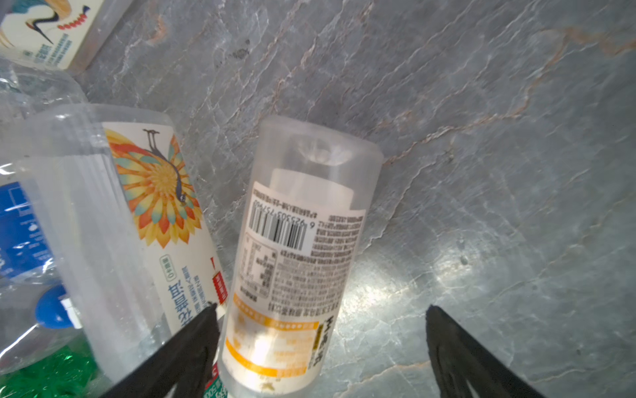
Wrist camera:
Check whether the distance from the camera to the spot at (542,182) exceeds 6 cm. Yes.
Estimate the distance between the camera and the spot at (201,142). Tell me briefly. Somewhere near 15.7 cm.
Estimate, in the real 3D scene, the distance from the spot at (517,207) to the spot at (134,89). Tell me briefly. approx 25.7 cm
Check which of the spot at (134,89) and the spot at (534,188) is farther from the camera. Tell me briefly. That would be the spot at (134,89).
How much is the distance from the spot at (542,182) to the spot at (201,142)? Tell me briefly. approx 20.1 cm
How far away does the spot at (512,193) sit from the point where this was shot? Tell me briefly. 11.4 cm or so.
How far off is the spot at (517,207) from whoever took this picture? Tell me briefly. The camera is 11.4 cm from the spot at (517,207).
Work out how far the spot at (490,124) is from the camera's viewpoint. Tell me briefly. It's 11.2 cm away.
